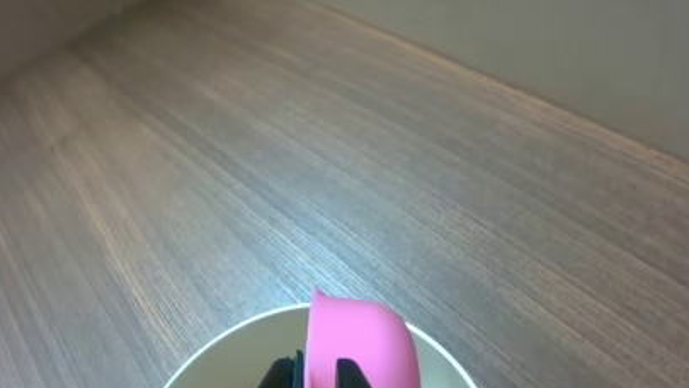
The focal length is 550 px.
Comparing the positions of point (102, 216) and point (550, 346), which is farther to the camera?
point (102, 216)

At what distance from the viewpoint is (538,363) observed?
34.0 cm

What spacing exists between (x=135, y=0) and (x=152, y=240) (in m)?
0.516

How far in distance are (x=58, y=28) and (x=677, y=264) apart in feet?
2.697

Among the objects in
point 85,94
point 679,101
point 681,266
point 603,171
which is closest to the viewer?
point 681,266

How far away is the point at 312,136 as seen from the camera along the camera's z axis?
53.1 centimetres

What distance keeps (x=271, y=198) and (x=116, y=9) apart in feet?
1.736

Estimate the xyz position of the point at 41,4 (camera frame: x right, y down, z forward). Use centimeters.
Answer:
(-43.5, -27.3, 76.2)

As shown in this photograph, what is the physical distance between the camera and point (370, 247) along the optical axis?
427 millimetres

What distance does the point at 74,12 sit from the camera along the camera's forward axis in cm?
79.4

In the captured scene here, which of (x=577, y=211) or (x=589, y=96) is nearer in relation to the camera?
(x=577, y=211)

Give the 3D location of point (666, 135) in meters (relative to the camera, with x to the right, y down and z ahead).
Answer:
(0.236, -0.043, 0.414)

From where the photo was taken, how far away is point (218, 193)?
507 millimetres

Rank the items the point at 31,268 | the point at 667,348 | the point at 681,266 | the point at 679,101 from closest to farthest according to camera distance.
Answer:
the point at 667,348 < the point at 681,266 < the point at 679,101 < the point at 31,268

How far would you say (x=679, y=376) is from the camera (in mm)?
317

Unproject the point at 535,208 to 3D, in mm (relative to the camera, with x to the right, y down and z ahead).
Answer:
(140, 10, 415)

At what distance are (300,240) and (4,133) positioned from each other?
18.70 inches

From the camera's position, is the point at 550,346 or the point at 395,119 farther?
the point at 395,119

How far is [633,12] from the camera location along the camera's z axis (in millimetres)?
373

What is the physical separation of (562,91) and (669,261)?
0.168 metres

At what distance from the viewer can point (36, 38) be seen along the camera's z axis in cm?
77.8

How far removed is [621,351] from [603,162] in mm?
156

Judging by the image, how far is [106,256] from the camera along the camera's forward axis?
1.592 ft
